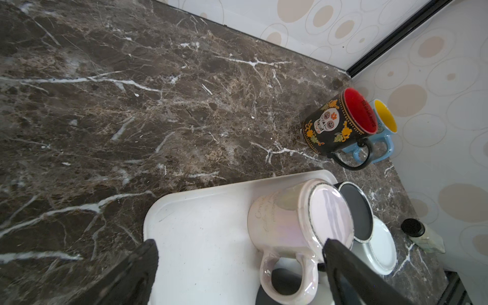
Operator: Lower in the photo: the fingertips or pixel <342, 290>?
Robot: pixel <342, 290>
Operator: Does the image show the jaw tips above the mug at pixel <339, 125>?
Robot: no
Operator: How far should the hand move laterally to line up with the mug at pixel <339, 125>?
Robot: right: 199 mm
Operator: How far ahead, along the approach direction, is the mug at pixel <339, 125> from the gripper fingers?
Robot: approx. 263 mm
